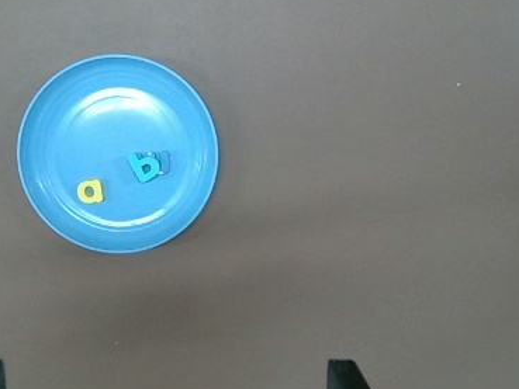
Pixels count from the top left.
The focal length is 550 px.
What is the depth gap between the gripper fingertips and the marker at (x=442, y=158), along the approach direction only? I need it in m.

I don't see the marker anywhere in the frame.

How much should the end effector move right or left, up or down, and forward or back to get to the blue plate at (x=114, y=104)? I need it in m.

It needs 0.079 m left, 0.090 m up and 0.393 m forward.

